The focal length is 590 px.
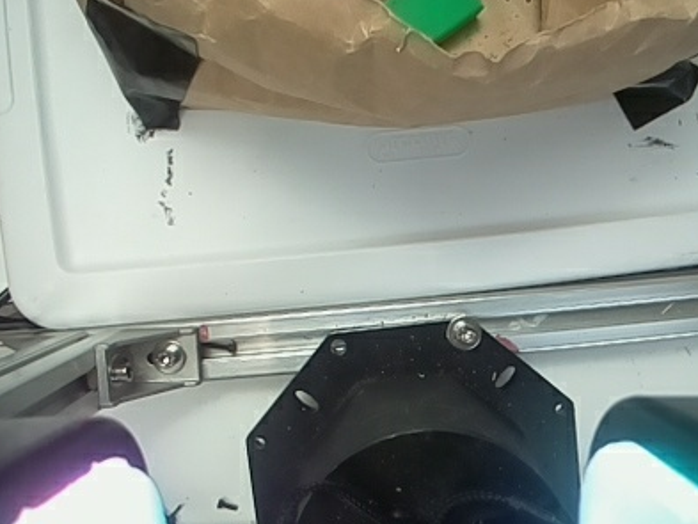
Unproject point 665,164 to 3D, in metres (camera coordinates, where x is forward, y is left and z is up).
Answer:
(0.286, -0.158, 0.049)

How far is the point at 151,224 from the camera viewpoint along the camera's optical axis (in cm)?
27.9

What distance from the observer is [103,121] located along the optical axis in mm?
278

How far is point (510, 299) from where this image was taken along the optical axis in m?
0.282

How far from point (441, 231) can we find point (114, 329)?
0.164m

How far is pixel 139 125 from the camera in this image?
27.9 cm

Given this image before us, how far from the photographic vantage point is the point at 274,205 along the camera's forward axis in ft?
0.918

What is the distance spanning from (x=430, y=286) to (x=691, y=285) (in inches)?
5.18

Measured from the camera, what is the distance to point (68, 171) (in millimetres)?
278

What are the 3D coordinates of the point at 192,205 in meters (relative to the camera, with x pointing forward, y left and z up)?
(0.279, 0.074, 0.027)

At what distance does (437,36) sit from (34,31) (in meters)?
0.196

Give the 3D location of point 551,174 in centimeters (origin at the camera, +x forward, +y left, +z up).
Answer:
(28.4, -9.9, 4.2)

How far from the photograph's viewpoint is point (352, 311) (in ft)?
0.926

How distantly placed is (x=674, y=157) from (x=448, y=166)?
0.115 m

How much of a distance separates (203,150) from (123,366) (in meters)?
0.110

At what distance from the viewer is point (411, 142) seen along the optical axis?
0.925 ft

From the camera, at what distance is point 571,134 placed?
28.4 centimetres

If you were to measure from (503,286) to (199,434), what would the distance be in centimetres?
16.3
